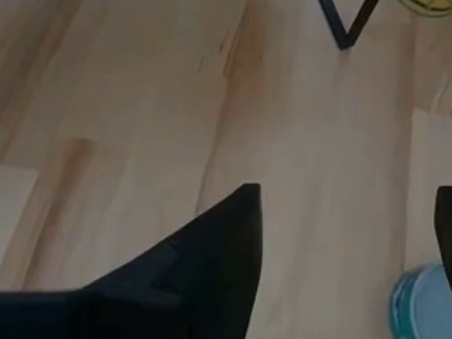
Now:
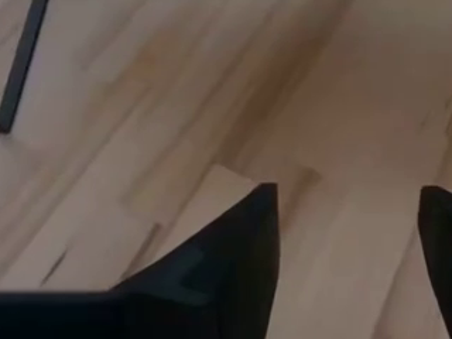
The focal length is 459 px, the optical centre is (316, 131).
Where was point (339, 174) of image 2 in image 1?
[116, 137]
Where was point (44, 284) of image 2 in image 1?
out of view
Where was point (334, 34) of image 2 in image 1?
out of view
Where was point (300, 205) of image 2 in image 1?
[76, 179]
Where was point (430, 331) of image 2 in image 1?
hidden
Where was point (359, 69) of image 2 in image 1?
[122, 24]
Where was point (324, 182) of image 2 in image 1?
[100, 150]
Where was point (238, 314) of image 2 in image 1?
on the gripper
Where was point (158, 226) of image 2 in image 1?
out of view
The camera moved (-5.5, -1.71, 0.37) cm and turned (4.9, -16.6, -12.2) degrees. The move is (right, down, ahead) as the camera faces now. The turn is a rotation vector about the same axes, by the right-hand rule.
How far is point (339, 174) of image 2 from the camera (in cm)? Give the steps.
In image 1: (116, 137)
Lens distortion: small
Corrected for the turn = (116, 137) rotated by (-4.9, 16.6, 12.2) degrees = (258, 149)
Disparity in x = 258 - 339 = -81 px
Pixels from centre = 258 - 316 = -58 px
Depth = (focal length * move right - pixels from centre * move ahead) / disparity = (459 * (-5.5) - (-58) * 0.37) / (-81) = (-2524.5 - (-21.46)) / (-81) = -2503.04 / (-81) = 30.9 cm
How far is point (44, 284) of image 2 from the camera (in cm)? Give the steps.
In image 1: out of view, so can't triangulate
Depth by eye ≈ 26.4 cm
